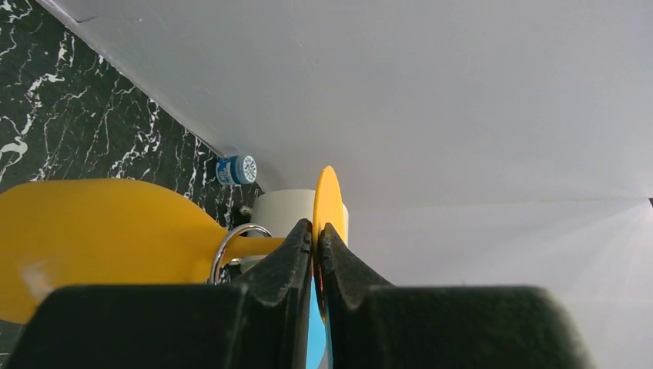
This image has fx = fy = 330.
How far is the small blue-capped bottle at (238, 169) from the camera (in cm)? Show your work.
Real size ≈ 8.6 cm
Edge pixels: (216, 171), (256, 169)
Size in the image = sqrt((256 - 216)^2 + (171 - 169)^2) = 40 px
Depth = focal length * real size / size in the image = 330 * 8.6 / 40 = 71.0 cm
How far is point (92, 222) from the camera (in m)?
0.150
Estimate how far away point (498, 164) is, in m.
0.728
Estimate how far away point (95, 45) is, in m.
0.468
